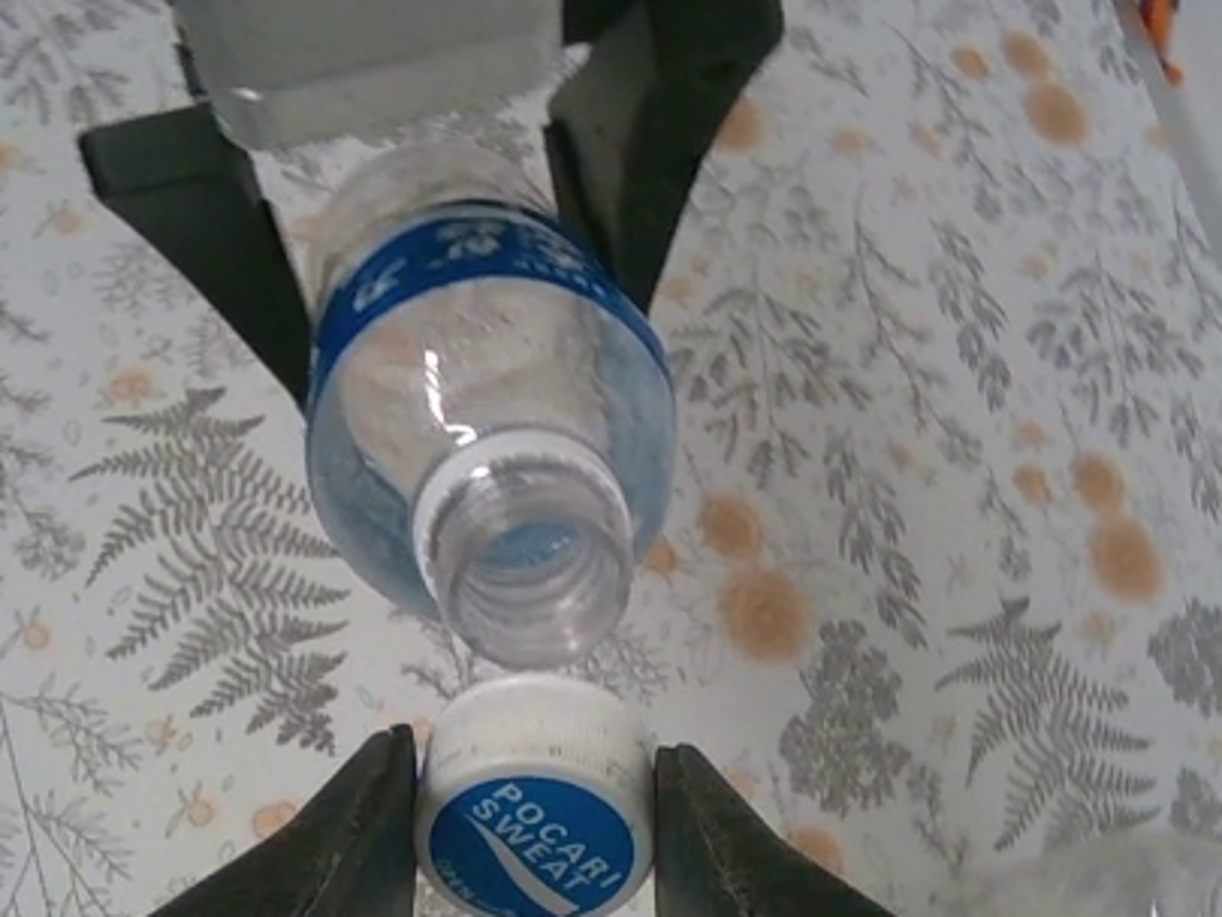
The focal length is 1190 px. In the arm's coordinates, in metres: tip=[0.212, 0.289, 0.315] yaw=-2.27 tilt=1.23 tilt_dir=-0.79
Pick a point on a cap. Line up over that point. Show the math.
Cap: at (532, 840)
Where the gripper would land: (538, 769)
Gap right in the image ≈ -0.002 m
Gap up in the image ≈ -0.010 m
Image right, in the arm's axes = (cos(yaw), sin(yaw)) = (cos(-2.27), sin(-2.27)) = (-0.644, -0.765)
Image up, in the arm's axes = (-sin(yaw), cos(yaw)) = (0.765, -0.644)
Move = gap right × image right + gap up × image up = -0.002 × (-0.644, -0.765) + (-0.010) × (0.765, -0.644) = (-0.006, 0.008) m
Goal = tip + move = (0.212, 0.289) + (-0.006, 0.008) = (0.206, 0.297) m
Distance to move = √((-0.006)² + 0.008²) = 0.010 m
Already lined up (within 0.02 m)? 0.010 < 0.02, so yes
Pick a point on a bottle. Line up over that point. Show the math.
Bottle: at (487, 396)
Where the gripper would land: (538, 769)
Gap right in the image ≈ -0.006 m
Gap up in the image ≈ 0.057 m
Image right, in the arm's axes = (cos(yaw), sin(yaw)) = (cos(-2.27), sin(-2.27)) = (-0.644, -0.765)
Image up, in the arm's axes = (-sin(yaw), cos(yaw)) = (0.765, -0.644)
Move = gap right × image right + gap up × image up = -0.006 × (-0.644, -0.765) + 0.057 × (0.765, -0.644) = (0.047, -0.032) m
Goal = tip + move = (0.212, 0.289) + (0.047, -0.032) = (0.259, 0.257) m
Distance to move = √(0.047² + (-0.032)²) = 0.057 m
Already lined up (within 0.02 m)? 0.057 ≥ 0.02, so no
